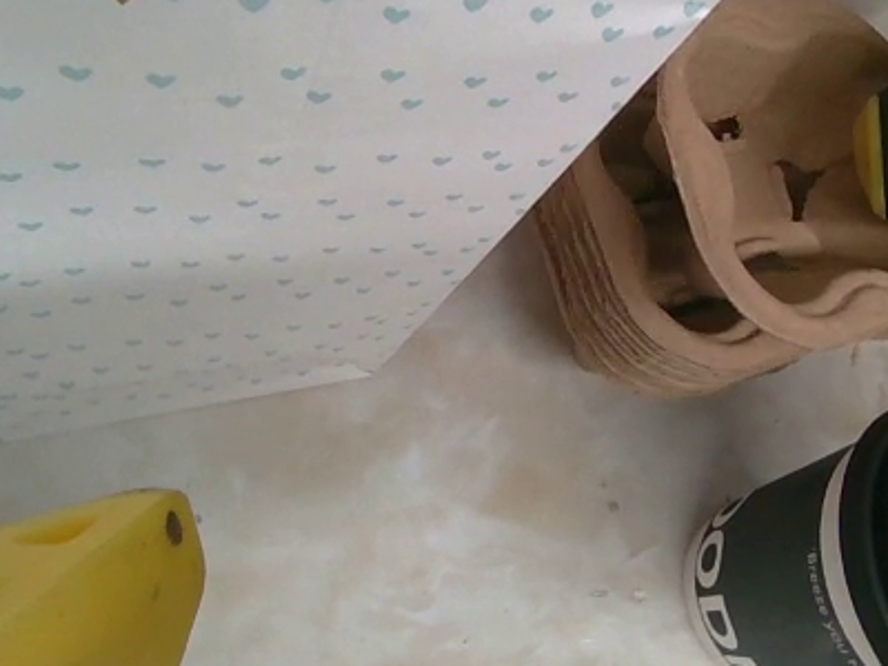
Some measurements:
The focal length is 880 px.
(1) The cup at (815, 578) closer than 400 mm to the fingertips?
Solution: yep
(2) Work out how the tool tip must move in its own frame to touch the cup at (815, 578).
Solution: right by 66 mm / down by 124 mm / forward by 105 mm
